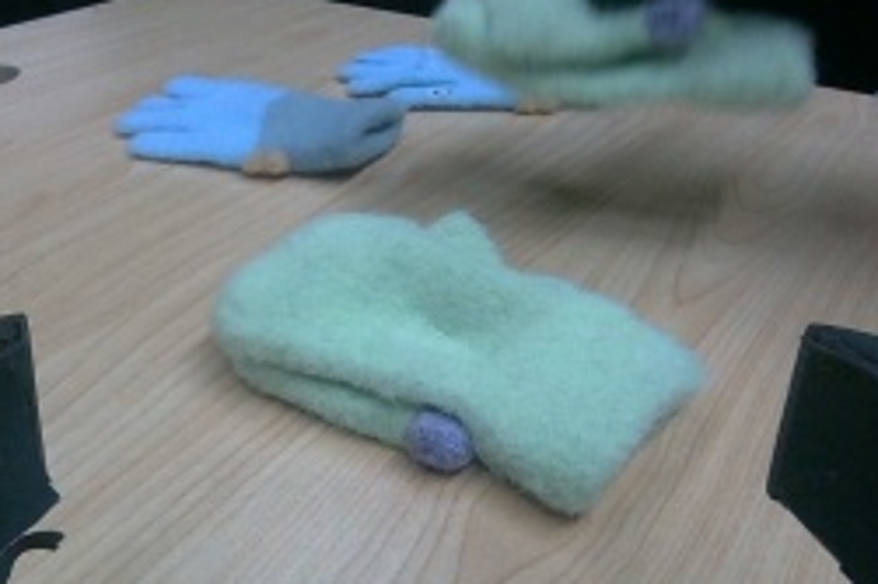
Query: Give the depth of the blue glove at pixel (257, 127) relative to the camera. (Unit: metres)
Result: The blue glove at pixel (257, 127) has a depth from the camera of 0.325 m.
Query: What's the as-the-crow-flies distance from the plain green mitten at pixel (445, 351) to the blue glove at pixel (257, 127)? (Unit: metres)
Result: The segment joining the plain green mitten at pixel (445, 351) and the blue glove at pixel (257, 127) has a length of 0.180 m.
Query: Where along the depth axis is the plain green mitten at pixel (445, 351), counting from the camera? (Unit: metres)
Result: The camera sees the plain green mitten at pixel (445, 351) at a depth of 0.181 m.
Query: How long is the plain green mitten at pixel (445, 351) physically? (Unit: metres)
Result: The actual length of the plain green mitten at pixel (445, 351) is close to 0.106 m.
